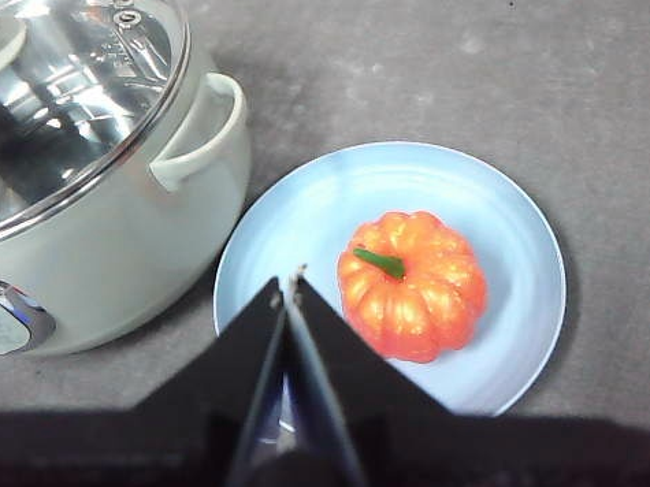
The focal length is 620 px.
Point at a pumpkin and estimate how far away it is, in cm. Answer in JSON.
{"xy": [413, 283], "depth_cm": 31.2}
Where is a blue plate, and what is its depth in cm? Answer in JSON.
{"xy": [507, 212], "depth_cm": 37.2}
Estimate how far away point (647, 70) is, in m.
0.427
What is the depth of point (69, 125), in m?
0.479
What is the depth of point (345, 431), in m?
0.074
